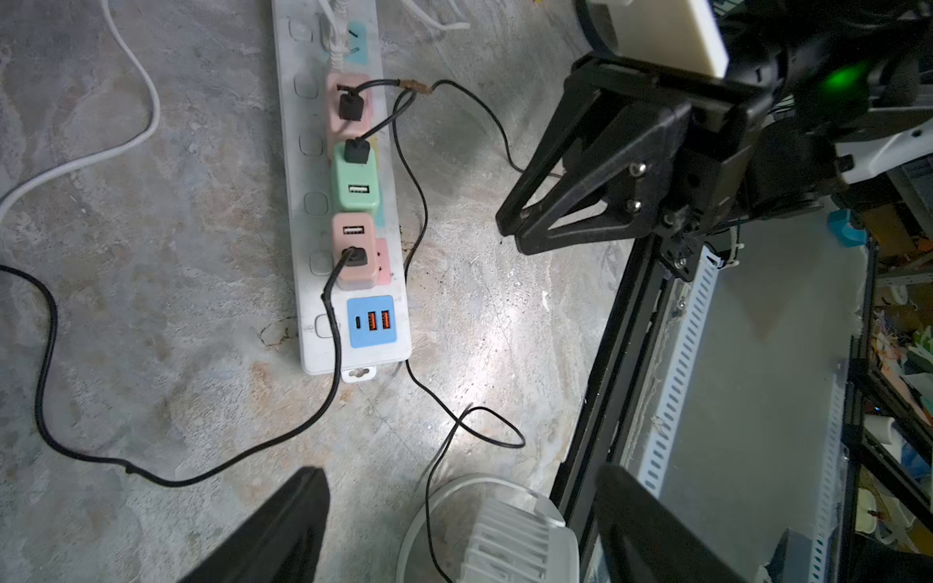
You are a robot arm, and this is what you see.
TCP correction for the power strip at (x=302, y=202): Left 112 millimetres / up 38 millimetres
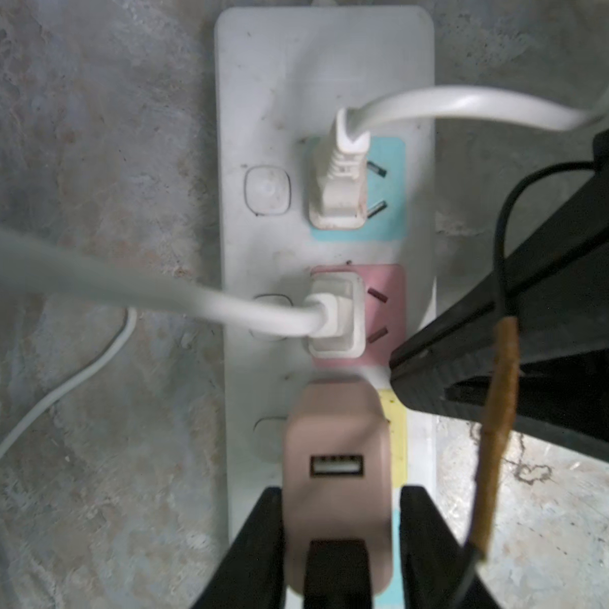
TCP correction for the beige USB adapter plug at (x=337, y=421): Left 2 millimetres / up 30 millimetres
